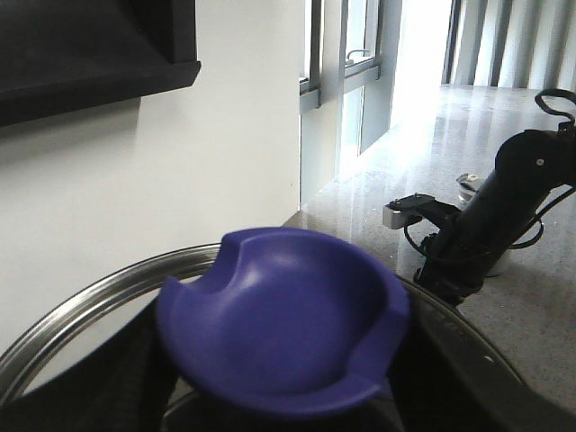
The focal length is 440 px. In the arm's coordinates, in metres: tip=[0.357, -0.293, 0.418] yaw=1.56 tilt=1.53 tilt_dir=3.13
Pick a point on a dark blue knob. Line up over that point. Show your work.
Dark blue knob: at (283, 322)
Going straight down, the gripper lands at: (287, 324)
Error right in the image ≈ -0.001 m
Error up in the image ≈ -0.009 m
Image right, in the arm's axes = (cos(yaw), sin(yaw)) = (cos(1.56), sin(1.56)) = (0.011, 1.000)
Image up, in the arm's axes = (-sin(yaw), cos(yaw)) = (-1.000, 0.011)
Move = error right × image right + error up × image up = -0.001 × (0.011, 1.000) + (-0.009) × (-1.000, 0.011) = (0.009, -0.001) m
Goal = tip + move = (0.357, -0.293) + (0.009, -0.001) = (0.366, -0.294) m
Length of the move = √(0.009² + (-0.001)²) = 0.009 m
Lined up already (within 0.02 m)? 0.009 < 0.02, so yes
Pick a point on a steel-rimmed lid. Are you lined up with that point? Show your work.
Steel-rimmed lid: at (85, 305)
Going straight down, the gripper lands at: (287, 324)
Error right in the image ≈ -0.077 m
Error up in the image ≈ 0.046 m
Image right, in the arm's axes = (cos(yaw), sin(yaw)) = (cos(1.56), sin(1.56)) = (0.011, 1.000)
Image up, in the arm's axes = (-sin(yaw), cos(yaw)) = (-1.000, 0.011)
Move = error right × image right + error up × image up = -0.077 × (0.011, 1.000) + 0.046 × (-1.000, 0.011) = (-0.047, -0.076) m
Goal = tip + move = (0.357, -0.293) + (-0.047, -0.076) = (0.310, -0.369) m
Length of the move = √((-0.047)² + (-0.076)²) = 0.089 m
Lined up (within 0.02 m)? 0.089 ≥ 0.02, so no
